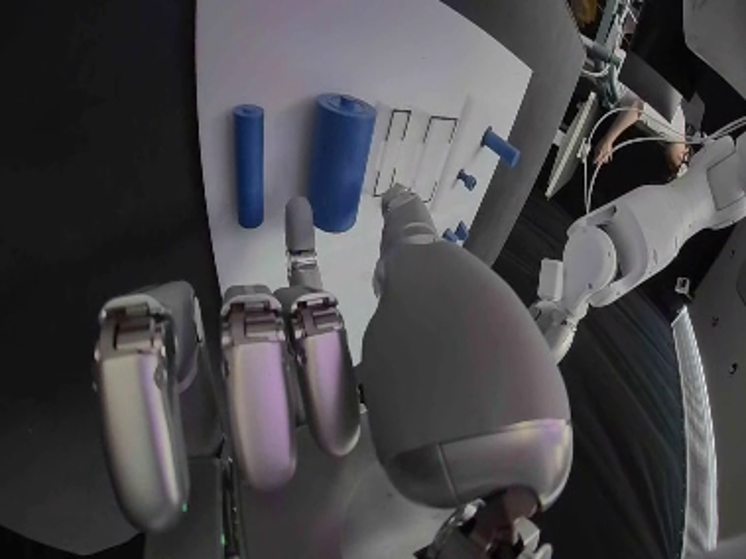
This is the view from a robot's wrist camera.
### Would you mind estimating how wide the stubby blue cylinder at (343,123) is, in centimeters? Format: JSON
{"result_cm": 3.0}

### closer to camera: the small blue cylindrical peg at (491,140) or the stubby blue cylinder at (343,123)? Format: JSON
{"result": "stubby blue cylinder"}

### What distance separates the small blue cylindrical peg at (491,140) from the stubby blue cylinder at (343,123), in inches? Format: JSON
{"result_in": 8.5}

